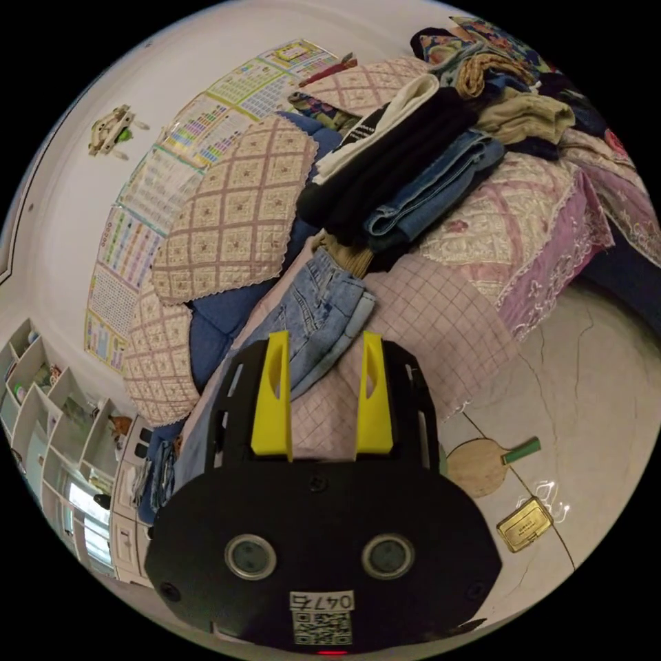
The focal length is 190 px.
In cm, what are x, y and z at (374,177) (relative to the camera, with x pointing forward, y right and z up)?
(25.8, 7.0, 26.4)

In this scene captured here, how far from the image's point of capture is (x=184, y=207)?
78.0 centimetres

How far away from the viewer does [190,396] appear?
112.0 cm

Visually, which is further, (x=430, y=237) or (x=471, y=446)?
(x=471, y=446)

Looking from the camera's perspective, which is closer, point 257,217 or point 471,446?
point 471,446

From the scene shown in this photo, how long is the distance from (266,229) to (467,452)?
1.359 m

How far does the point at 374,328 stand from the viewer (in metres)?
0.323

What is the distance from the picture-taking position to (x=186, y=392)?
1.099 metres

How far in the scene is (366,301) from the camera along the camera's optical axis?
30.3 centimetres

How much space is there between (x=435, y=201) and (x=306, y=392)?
413mm

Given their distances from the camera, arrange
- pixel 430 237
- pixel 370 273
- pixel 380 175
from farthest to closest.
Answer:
pixel 370 273, pixel 430 237, pixel 380 175

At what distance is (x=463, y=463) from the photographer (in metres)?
0.594

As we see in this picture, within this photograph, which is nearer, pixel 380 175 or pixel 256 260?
pixel 380 175

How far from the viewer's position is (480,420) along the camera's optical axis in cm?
64.6

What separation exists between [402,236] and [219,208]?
1003mm

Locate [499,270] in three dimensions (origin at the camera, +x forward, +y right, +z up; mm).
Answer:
(253, 291, 113)

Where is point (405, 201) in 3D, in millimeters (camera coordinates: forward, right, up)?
(274, 123, 229)

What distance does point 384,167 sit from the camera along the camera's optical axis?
24.8 cm

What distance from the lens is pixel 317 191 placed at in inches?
11.95

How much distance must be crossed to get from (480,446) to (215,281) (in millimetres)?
1485

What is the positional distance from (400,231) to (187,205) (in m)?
1.206

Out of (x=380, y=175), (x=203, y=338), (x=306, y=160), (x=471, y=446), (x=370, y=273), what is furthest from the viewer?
(x=203, y=338)

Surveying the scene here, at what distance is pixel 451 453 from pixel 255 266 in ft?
4.149
